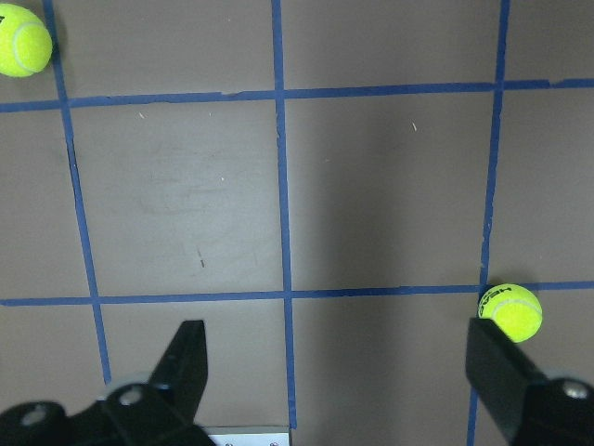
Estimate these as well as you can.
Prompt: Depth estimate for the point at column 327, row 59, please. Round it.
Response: 18 in

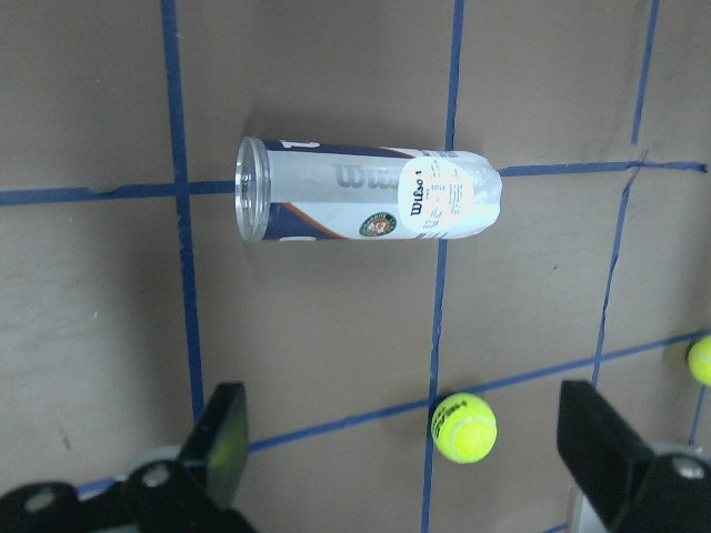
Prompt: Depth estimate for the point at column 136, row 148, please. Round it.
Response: 15 in

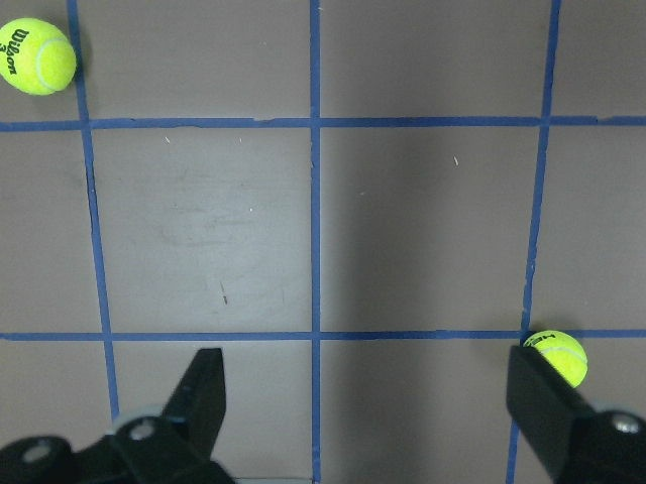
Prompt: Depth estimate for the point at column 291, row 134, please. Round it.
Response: 19 in

